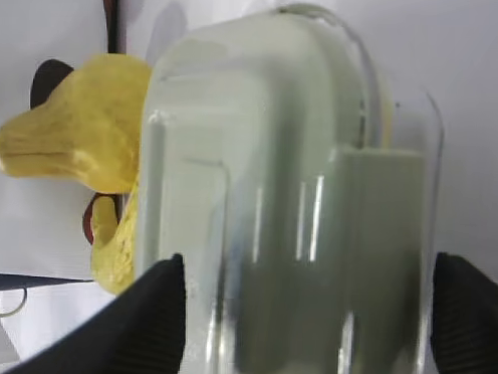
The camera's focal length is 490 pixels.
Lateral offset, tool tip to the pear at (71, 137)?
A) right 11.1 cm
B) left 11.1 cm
B) left 11.1 cm
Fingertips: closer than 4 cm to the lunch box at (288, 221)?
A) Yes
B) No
A) Yes
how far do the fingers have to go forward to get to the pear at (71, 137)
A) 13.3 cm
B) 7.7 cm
A) 13.3 cm
